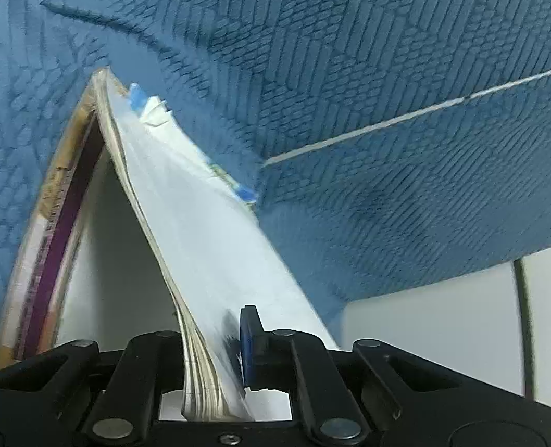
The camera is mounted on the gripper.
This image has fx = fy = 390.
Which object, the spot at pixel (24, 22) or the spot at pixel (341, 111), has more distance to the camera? The spot at pixel (341, 111)
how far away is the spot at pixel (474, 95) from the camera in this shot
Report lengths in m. 0.411 metres
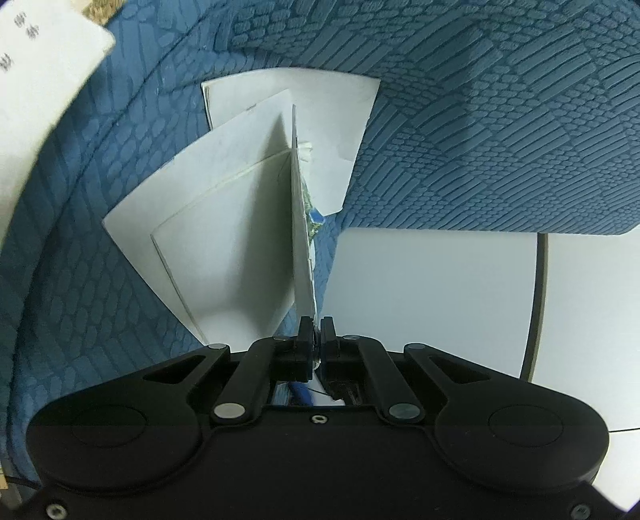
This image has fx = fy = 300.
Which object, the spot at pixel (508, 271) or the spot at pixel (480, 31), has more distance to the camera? The spot at pixel (508, 271)
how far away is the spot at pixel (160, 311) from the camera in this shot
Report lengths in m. 0.177 metres
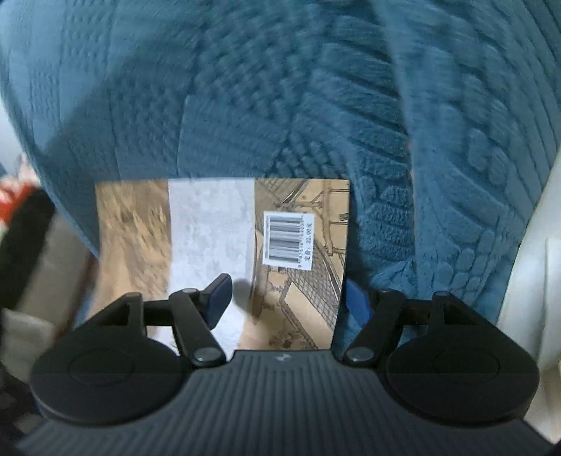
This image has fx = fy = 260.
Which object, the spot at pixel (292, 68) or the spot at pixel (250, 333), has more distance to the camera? The spot at pixel (250, 333)
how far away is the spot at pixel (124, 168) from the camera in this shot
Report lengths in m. 0.176 metres
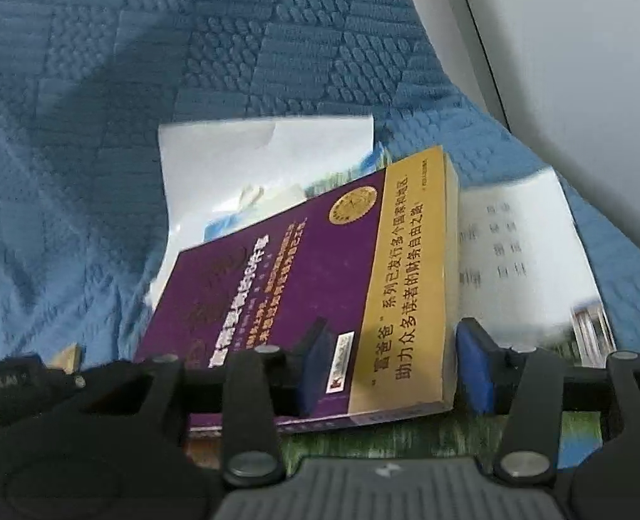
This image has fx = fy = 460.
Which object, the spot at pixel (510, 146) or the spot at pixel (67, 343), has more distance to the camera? The spot at pixel (67, 343)
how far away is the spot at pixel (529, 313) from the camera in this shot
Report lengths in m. 0.198 metres
